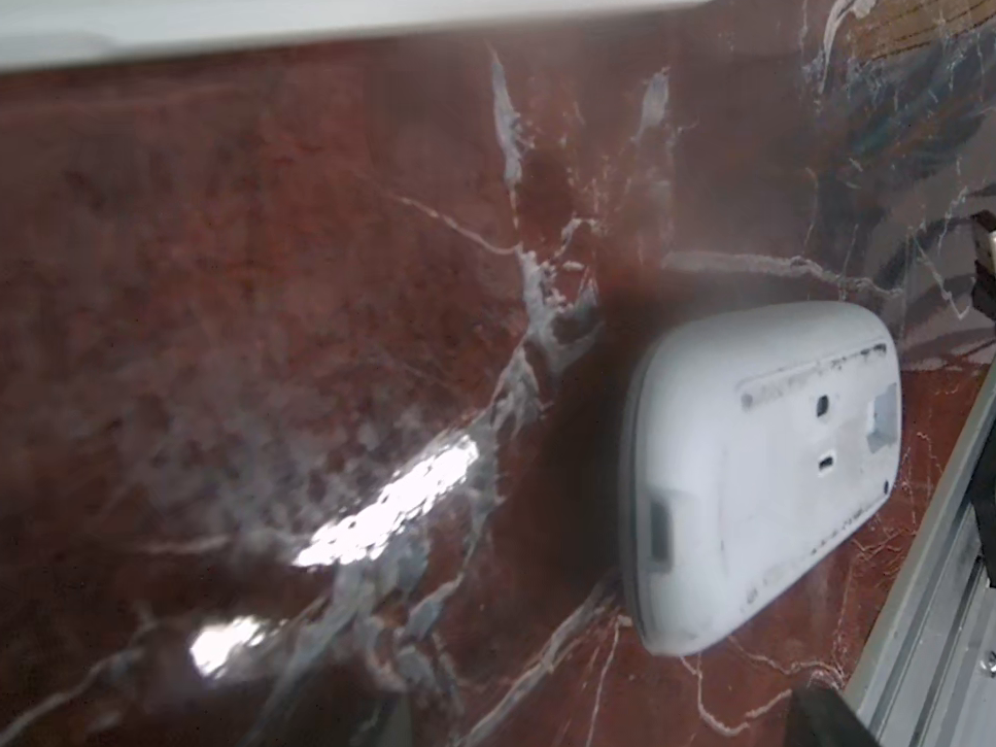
Estimate the left/right move needed to align the gripper with the receiver at (995, 248). Measure in m. Digits only. Use signs: + is right.
+0.094
What is the depth gap between the gripper fingertips and the receiver at (995, 248), along the approach direction only (m)? Digits only.
0.089
For the gripper to line up with the receiver at (995, 248), what vertical move in the gripper's frame is needed (m)? Digits only. Positive means up.
+0.030
